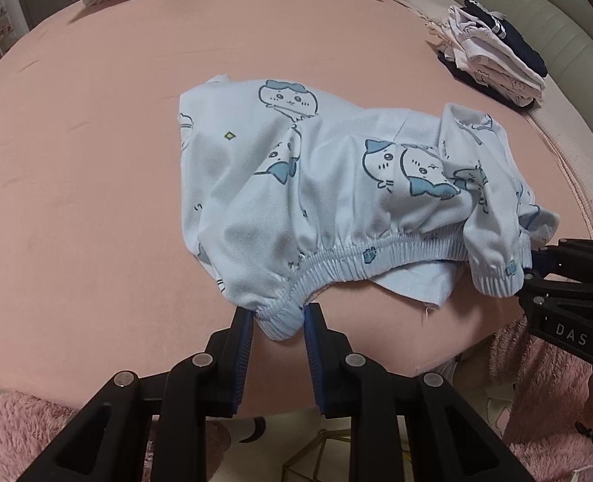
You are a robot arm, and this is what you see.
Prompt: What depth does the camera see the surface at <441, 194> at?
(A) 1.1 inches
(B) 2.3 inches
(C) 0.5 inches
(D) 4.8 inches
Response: D

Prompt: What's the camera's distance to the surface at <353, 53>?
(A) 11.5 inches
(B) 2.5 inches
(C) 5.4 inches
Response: A

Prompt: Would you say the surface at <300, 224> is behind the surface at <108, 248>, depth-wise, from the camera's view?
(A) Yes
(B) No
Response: B

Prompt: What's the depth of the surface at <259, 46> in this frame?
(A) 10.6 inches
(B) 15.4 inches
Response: A

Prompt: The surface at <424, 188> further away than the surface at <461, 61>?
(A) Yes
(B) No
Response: B

